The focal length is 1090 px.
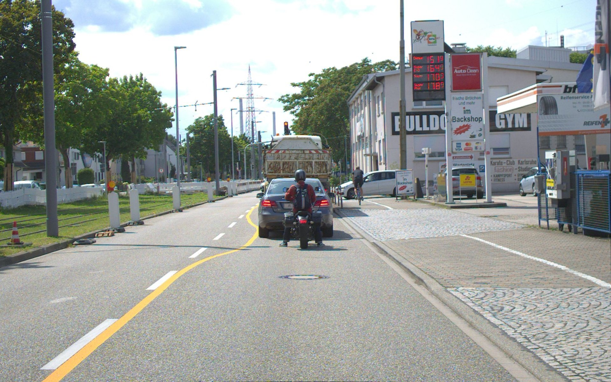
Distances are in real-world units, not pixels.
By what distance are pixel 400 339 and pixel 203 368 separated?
93.7 inches

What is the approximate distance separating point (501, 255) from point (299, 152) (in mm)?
21257

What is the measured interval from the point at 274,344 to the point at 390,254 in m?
11.4

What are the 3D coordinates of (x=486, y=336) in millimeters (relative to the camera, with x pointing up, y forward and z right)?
(-1390, 10233, 1714)

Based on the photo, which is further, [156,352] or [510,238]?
[510,238]

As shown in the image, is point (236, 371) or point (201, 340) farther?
point (201, 340)

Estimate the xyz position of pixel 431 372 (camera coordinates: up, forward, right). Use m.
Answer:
(-1.42, 8.42, 0.99)

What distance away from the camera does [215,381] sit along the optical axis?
8034mm

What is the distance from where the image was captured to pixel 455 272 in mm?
16033

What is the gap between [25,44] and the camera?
56.8 m

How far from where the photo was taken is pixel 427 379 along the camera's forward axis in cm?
802

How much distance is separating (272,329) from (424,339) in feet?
5.07

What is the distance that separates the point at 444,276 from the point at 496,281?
93cm

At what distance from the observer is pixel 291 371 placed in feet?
27.4

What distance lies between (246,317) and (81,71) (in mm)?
67051

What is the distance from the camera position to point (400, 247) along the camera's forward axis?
71.3 feet

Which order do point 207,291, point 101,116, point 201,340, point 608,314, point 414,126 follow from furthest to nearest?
point 101,116 → point 414,126 → point 207,291 → point 608,314 → point 201,340

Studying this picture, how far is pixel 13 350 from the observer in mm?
9513

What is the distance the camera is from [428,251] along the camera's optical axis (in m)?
20.5

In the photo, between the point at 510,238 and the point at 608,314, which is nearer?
the point at 608,314

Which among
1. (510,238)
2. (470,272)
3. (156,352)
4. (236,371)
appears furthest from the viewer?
(510,238)

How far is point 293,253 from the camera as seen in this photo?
2144 cm

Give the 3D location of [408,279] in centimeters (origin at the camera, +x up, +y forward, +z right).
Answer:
(-134, 1591, 153)
